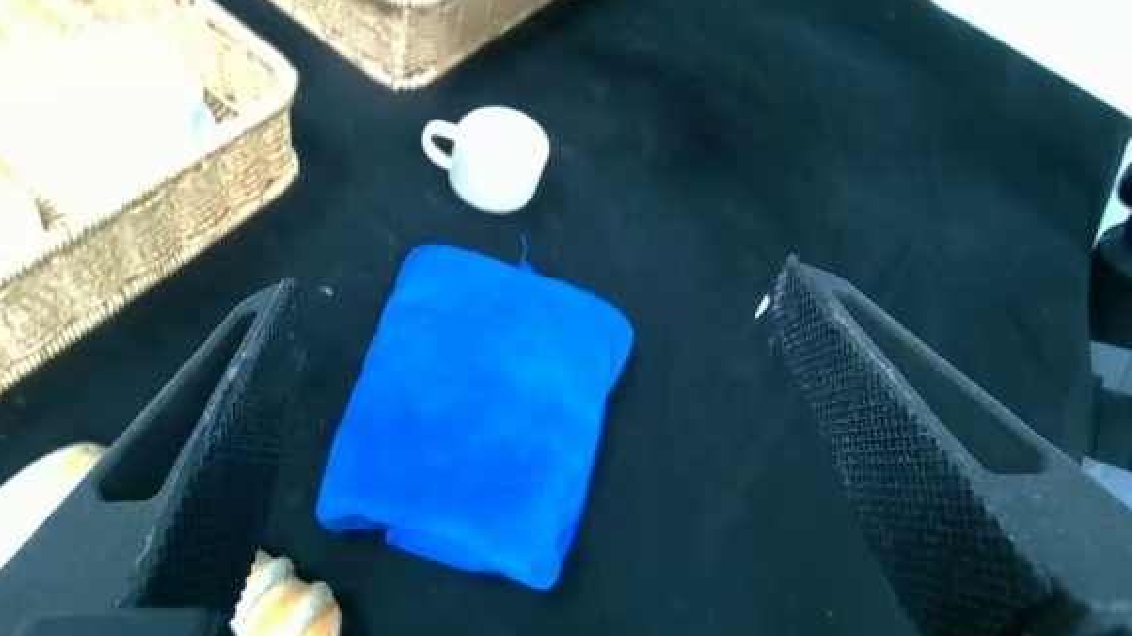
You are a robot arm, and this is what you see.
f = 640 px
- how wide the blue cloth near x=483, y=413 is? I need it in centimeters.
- 11.4 centimeters.
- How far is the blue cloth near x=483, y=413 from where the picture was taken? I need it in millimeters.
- 289 millimeters.
